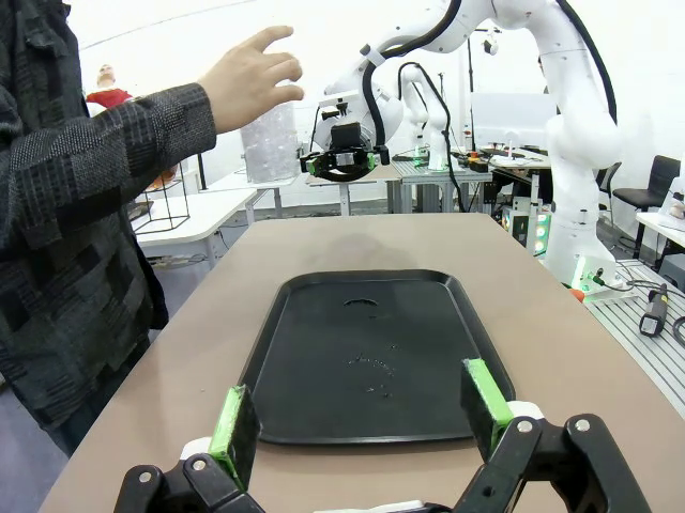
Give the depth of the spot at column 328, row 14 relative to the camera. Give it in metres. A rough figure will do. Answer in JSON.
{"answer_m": 2.96}

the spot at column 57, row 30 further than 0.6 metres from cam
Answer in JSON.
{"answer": false}

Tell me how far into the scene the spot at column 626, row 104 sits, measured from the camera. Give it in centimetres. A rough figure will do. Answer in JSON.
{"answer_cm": 244}

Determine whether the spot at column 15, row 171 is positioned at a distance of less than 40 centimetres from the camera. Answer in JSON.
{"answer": true}

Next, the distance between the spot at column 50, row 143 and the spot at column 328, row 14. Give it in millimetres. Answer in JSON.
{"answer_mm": 3419}

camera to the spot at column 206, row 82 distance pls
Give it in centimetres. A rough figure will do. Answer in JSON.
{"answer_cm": 36}

